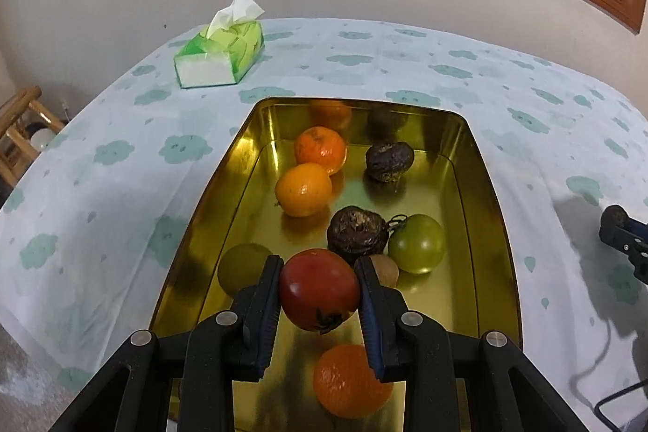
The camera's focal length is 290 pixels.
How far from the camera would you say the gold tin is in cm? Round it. 17 cm.
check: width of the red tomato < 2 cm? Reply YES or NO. NO.
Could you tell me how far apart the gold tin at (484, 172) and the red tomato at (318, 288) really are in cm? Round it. 14 cm.
